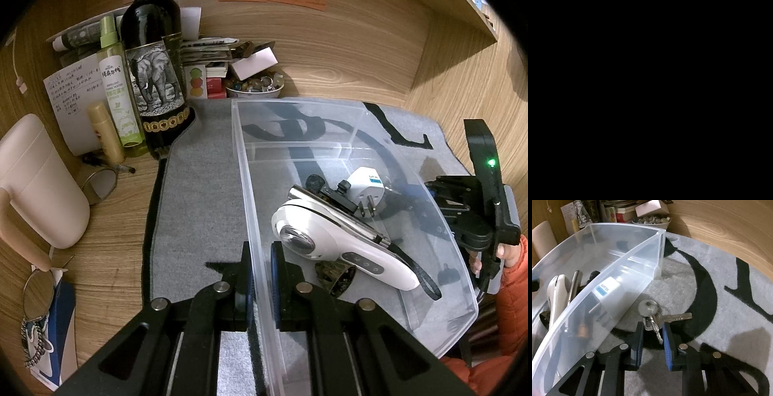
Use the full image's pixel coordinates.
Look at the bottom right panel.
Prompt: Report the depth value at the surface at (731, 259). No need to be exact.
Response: The depth is 21 centimetres.

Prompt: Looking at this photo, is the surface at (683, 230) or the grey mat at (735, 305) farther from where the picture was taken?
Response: The surface at (683, 230), by depth.

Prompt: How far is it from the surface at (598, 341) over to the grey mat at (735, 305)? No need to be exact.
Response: Just about 20 centimetres.

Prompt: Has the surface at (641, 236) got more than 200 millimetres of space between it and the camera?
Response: No.

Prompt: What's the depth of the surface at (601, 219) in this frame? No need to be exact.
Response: Somewhere near 23 centimetres.

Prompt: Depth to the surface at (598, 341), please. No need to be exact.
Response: It's about 11 centimetres away.

